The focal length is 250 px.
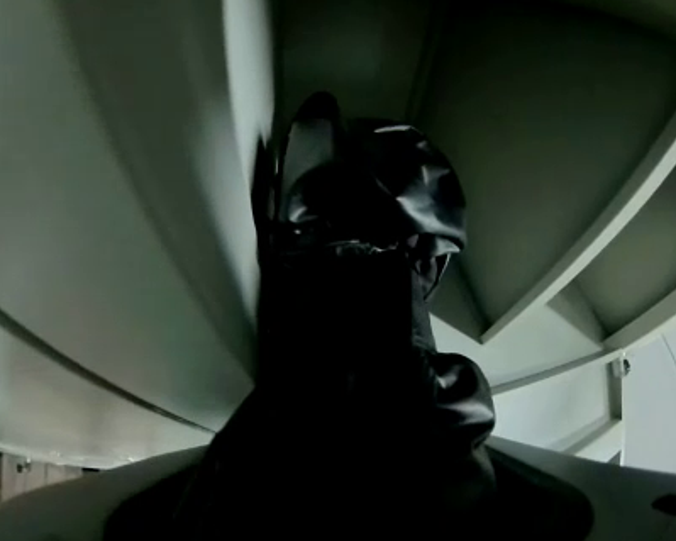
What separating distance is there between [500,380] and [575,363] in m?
0.132

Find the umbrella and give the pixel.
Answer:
[361, 306]

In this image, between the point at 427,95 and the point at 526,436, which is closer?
the point at 526,436

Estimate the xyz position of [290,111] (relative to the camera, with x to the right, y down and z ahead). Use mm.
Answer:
(-69, -231, 348)

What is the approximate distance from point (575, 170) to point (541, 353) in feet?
0.668

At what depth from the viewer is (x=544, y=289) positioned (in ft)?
0.507

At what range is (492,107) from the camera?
0.212 meters

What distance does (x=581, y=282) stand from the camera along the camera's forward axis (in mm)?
291

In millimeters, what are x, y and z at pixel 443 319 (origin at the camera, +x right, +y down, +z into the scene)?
(105, 47, 240)

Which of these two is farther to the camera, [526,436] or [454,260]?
[454,260]

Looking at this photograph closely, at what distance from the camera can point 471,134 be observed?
24.2cm

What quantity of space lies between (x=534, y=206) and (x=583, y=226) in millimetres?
47

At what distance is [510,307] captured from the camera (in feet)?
0.611

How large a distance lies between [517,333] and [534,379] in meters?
0.055

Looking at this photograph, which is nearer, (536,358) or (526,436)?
(526,436)

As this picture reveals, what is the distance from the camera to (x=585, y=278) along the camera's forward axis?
0.929 ft

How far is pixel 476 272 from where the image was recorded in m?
0.239

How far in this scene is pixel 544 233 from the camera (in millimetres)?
157
